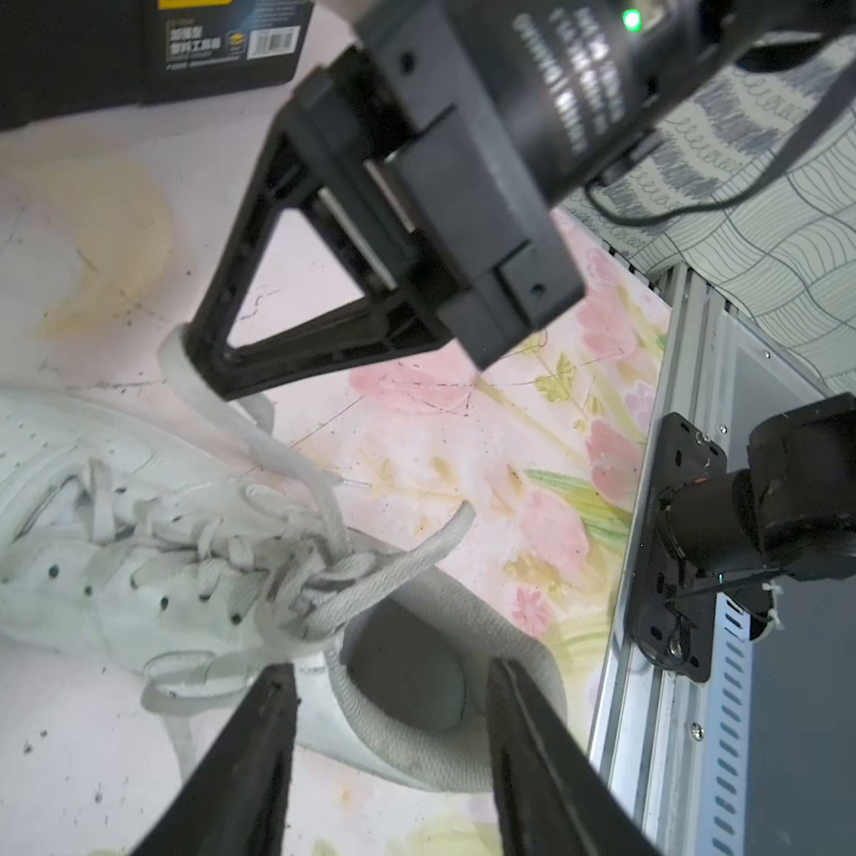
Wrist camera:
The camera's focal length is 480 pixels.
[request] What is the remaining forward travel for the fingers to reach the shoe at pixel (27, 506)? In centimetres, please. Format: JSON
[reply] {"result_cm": 7.4}
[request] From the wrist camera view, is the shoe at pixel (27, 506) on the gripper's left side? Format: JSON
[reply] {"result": true}
